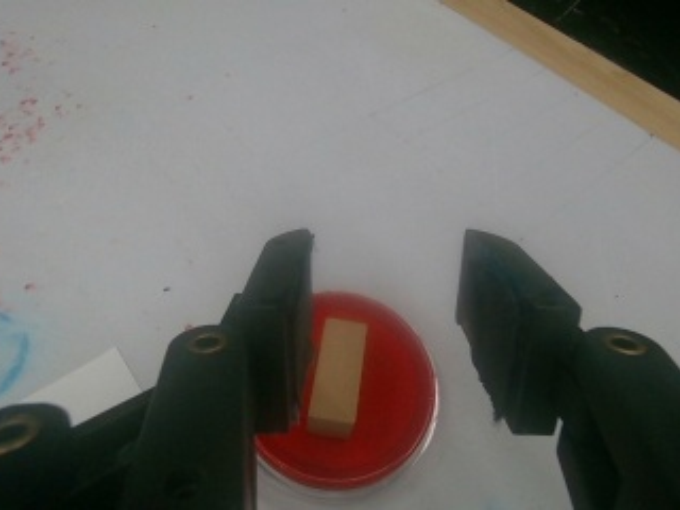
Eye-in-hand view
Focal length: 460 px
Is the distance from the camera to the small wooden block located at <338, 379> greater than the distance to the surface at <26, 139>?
No
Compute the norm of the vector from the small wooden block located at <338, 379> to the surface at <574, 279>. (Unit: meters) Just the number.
0.146
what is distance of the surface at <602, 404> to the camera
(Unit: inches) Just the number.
2.5
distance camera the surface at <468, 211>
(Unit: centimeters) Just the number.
25.0
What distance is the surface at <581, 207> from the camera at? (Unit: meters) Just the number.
0.260
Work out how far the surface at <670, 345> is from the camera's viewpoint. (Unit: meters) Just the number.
0.212
